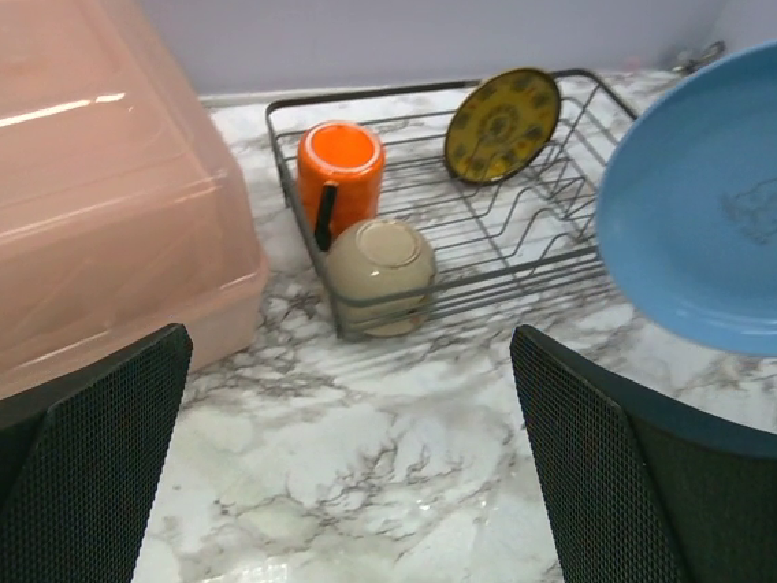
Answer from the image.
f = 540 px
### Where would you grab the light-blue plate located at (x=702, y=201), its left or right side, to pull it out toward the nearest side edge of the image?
right

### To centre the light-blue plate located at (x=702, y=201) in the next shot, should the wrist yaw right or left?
right

